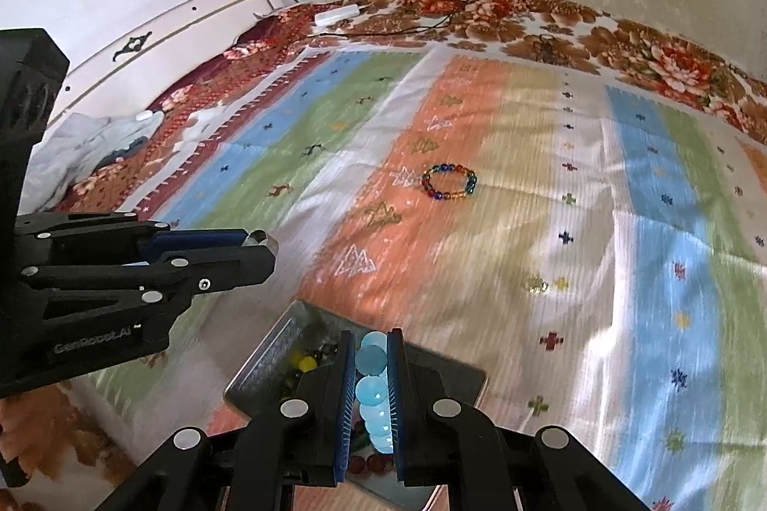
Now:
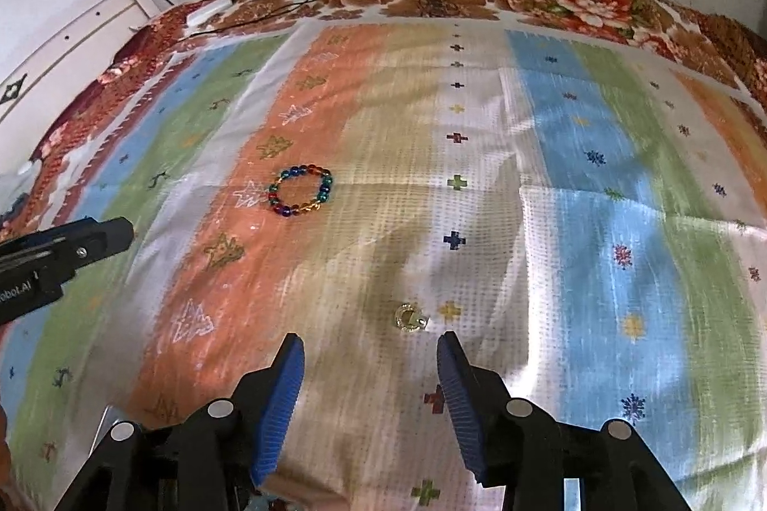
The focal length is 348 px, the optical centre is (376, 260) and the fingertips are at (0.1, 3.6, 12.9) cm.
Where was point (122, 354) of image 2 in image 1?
[277, 279]
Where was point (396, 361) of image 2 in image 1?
[522, 312]
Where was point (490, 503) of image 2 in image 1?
[584, 416]
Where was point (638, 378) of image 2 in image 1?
[683, 358]
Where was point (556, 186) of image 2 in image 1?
[638, 213]
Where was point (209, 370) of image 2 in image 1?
[369, 299]
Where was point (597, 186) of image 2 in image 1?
[666, 219]
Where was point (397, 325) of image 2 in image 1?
[524, 288]
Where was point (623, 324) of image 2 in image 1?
[675, 318]
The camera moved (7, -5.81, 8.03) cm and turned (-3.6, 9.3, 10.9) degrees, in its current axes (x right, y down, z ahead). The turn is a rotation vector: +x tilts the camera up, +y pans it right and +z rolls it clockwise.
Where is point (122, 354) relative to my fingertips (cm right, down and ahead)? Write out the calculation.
Same point in image 1: (277, 279)
Lens distortion: too large to triangulate
Depth by eye ≈ 23.2 cm
Right of the camera ≈ -21.7 cm
Down from the camera ≈ 8.1 cm
Offset = (right, down, depth) - fingertips = (-21.7, 8.1, 23.2) - (0.1, 3.6, 12.9) = (-21.8, 4.5, 10.3) cm
If I closed now, would that point be between the fingertips? no
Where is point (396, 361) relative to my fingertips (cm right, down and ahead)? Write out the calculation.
Same point in image 1: (522, 312)
Lens distortion: small
Without the rotation = (522, 312) rotated by (3.6, -9.3, -10.9) degrees = (464, 266)
Parallax in y = 266 - 361 = -95 px
Pixels from centre = 266 - 260 = 6 px
Depth = (focal length · move down - pixels from centre · move ahead) / parallax = (348 · (-5.81) - 6 · 8.03) / (-95) = (-2021.88 - 48.18) / (-95) = -2070.06 / (-95) = 21.8 cm
Right of the camera ≈ 1.3 cm
Down from the camera ≈ 6.5 cm
Offset = (right, down, depth) - fingertips = (1.3, 6.5, 21.8) - (0.1, 3.6, 12.9) = (1.2, 2.9, 8.9) cm
If I closed now, would that point be between the fingertips? no
